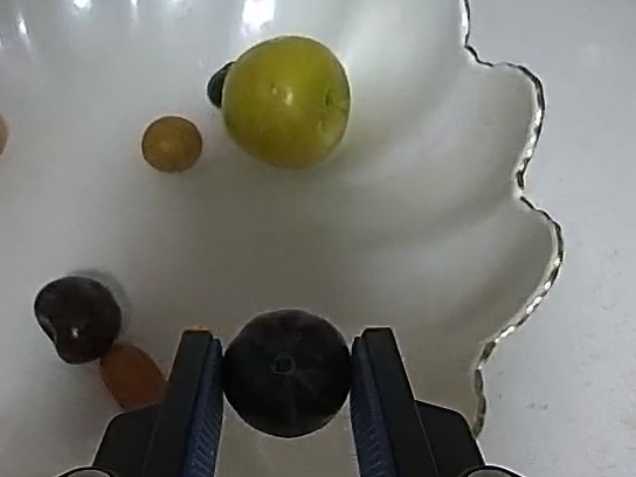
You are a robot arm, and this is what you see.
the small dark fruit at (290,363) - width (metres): 0.022
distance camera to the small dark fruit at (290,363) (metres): 0.113
